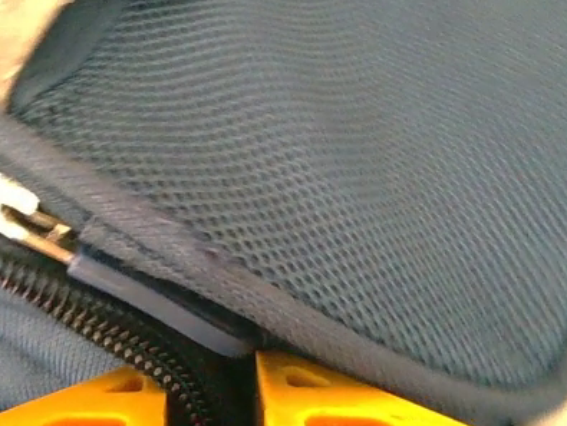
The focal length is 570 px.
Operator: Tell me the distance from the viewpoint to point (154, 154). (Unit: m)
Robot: Approximately 0.079 meters.
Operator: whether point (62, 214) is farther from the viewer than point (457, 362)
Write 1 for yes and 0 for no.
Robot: 0
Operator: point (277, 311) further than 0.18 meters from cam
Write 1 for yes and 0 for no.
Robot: 0
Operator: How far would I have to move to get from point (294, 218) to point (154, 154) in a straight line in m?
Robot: Approximately 0.023 meters.
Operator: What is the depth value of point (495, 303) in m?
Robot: Approximately 0.101 meters.
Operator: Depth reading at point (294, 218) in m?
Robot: Approximately 0.085 meters.
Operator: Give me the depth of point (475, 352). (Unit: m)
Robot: Approximately 0.095 meters.
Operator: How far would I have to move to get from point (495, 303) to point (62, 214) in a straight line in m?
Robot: Approximately 0.072 meters.
